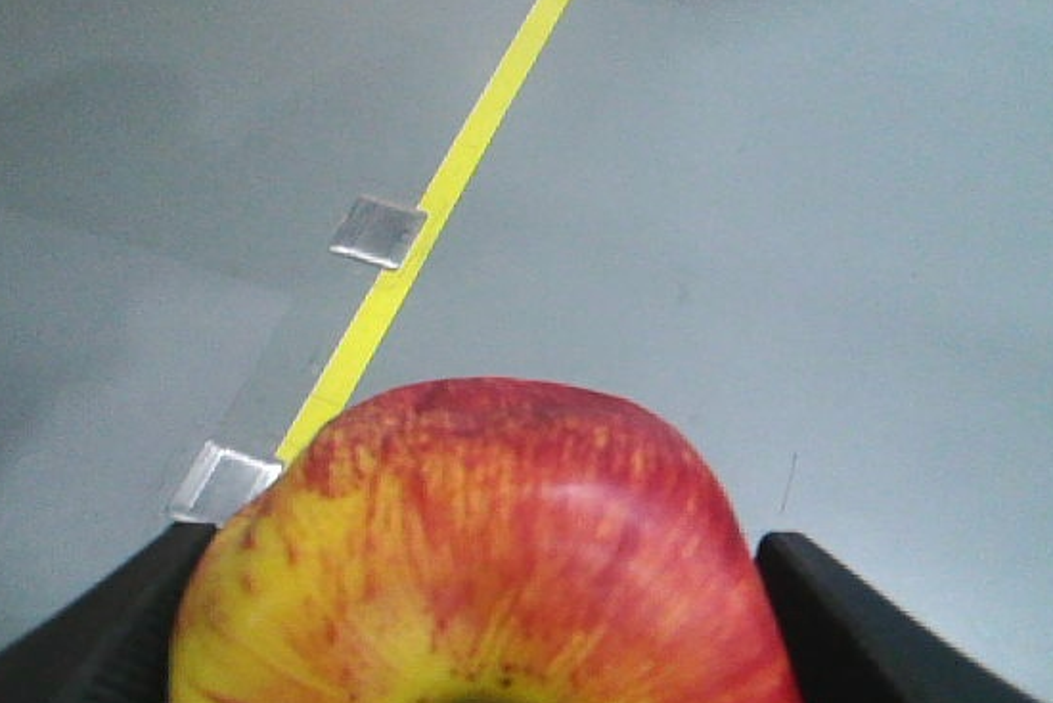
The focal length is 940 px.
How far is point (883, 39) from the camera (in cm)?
155.6
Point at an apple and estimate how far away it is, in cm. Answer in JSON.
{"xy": [485, 629], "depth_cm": 9.4}
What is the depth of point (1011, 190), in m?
1.372
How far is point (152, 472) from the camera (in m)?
1.266
